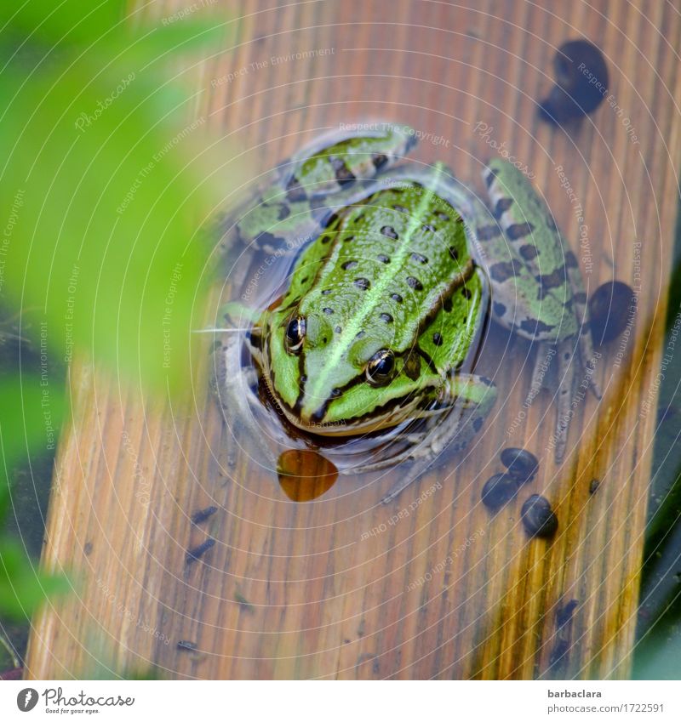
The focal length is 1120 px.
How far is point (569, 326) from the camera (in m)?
0.250
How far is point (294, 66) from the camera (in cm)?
25.6
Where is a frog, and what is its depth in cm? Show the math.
Location: (396, 297)
Edge pixels: (217, 391), (549, 213)
Apparent span = √((549 - 217)² + (391 - 213)²) = 377 px
Real span ≈ 8.3 cm
Depth = focal length · real span / apparent span = 1120 · 8.3 / 377 = 24.7 cm
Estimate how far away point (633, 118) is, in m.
0.257
